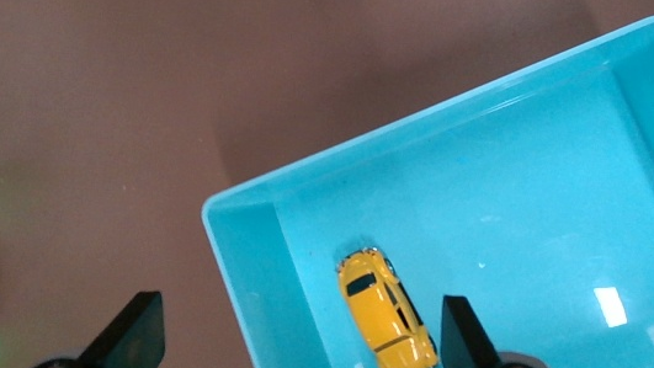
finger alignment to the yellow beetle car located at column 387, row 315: Right by 5.0 cm and down by 10.1 cm.
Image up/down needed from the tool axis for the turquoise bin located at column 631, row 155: Up.
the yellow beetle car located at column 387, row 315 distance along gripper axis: 18.4 cm.
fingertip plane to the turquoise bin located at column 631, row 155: 18.9 cm.
